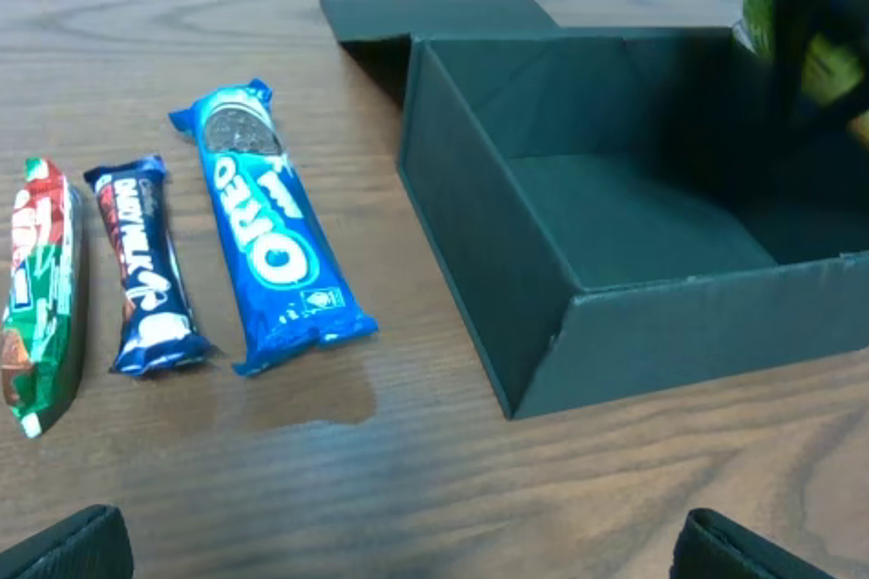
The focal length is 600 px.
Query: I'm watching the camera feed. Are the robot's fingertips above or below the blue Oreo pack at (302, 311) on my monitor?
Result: below
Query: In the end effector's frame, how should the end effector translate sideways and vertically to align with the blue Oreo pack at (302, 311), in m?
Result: 0.037 meters left and 0.025 meters down
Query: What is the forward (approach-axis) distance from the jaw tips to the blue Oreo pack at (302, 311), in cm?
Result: 14.6 centimeters
